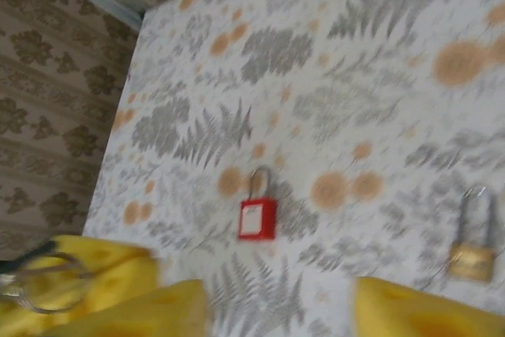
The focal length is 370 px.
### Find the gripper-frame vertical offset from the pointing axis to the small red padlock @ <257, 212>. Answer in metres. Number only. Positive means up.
-0.153

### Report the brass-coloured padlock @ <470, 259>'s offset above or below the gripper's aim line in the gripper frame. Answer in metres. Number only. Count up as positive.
-0.114

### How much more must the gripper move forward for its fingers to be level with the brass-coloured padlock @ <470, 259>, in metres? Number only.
0.144

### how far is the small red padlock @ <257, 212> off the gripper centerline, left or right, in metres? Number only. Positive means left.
0.019

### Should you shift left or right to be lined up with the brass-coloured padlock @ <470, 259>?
right

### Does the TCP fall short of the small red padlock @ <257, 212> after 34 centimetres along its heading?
No.

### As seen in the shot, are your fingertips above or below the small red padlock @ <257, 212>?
Below.

